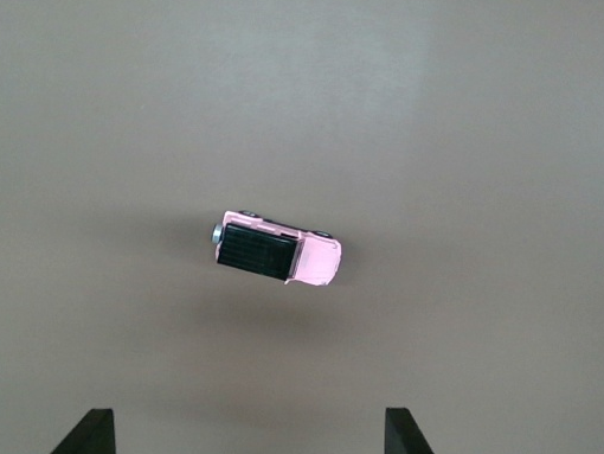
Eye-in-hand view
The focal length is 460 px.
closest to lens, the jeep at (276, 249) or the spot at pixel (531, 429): the jeep at (276, 249)
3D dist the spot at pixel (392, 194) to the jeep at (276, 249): 5.6in
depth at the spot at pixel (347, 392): 20.9in
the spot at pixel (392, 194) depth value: 19.4in
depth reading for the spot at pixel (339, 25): 18.2in
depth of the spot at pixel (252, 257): 17.5in
